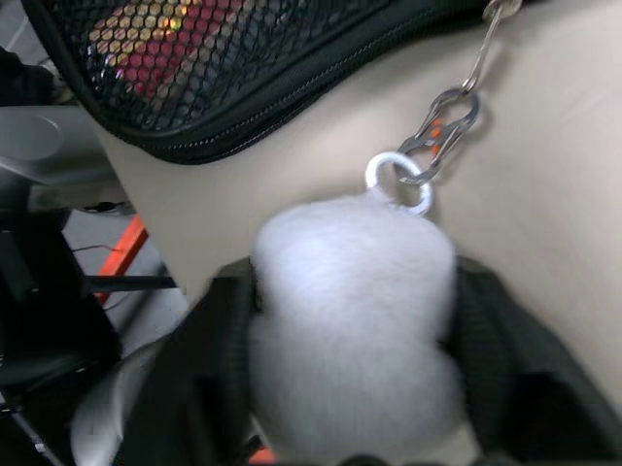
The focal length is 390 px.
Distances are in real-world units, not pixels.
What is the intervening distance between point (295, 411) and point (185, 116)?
10.0 centimetres

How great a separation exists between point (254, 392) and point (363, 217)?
0.044 meters

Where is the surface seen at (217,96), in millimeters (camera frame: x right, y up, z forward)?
(-29, 45, 125)

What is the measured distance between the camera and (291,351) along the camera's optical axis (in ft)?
0.250

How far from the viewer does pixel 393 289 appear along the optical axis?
7.8cm

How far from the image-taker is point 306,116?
0.427ft

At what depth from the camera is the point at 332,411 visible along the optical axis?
72 millimetres

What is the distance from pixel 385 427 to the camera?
7.1 cm

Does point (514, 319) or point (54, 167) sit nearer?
point (514, 319)

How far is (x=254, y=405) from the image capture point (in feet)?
0.258

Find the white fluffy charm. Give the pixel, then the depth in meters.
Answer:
[355,312], 0.075 meters

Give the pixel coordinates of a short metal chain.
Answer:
(442, 120)

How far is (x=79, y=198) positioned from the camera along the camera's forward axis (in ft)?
1.183

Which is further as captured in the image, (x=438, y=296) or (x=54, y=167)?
(x=54, y=167)

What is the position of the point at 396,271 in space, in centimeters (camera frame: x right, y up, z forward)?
(1.9, -0.8, 8.0)

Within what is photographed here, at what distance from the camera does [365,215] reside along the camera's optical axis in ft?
0.283

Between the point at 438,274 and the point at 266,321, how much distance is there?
0.038m

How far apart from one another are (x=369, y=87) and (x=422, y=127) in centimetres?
2.4

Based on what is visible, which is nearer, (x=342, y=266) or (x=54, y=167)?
(x=342, y=266)
